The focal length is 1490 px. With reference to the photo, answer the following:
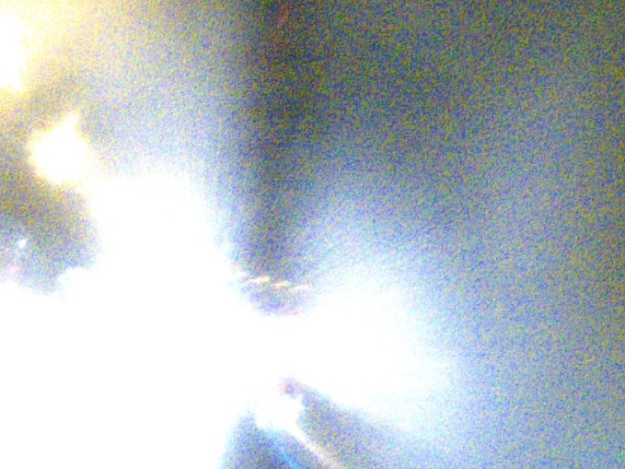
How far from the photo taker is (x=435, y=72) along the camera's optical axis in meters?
16.4

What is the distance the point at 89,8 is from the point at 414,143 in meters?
4.39

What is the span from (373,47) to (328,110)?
5.57 meters

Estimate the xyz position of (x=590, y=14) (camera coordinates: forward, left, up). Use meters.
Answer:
(11.00, -1.98, 1.49)

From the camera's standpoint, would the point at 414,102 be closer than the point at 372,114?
Yes

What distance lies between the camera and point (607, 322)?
11.2 m

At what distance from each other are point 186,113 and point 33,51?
6.34m

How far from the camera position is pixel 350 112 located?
22.8 meters

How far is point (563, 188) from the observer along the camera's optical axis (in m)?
12.4

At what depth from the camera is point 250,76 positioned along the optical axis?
2220 centimetres

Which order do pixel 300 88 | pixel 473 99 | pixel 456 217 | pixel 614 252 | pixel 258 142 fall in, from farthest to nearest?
1. pixel 258 142
2. pixel 300 88
3. pixel 456 217
4. pixel 473 99
5. pixel 614 252

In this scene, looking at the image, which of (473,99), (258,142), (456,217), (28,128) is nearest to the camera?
(473,99)

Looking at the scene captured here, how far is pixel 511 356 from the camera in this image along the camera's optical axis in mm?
14247

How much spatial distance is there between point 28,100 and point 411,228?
24.4 feet

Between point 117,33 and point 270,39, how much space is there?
6.46ft

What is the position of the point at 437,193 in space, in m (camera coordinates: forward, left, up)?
(18.08, -1.48, 0.45)

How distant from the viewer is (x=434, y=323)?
734 inches

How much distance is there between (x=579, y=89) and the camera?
11699 mm

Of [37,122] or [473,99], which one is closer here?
[473,99]

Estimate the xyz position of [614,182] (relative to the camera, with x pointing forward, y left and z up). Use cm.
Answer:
(1117, -219, 35)

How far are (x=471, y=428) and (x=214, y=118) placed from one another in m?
11.8

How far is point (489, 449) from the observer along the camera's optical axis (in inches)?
567

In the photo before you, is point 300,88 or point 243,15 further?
point 300,88
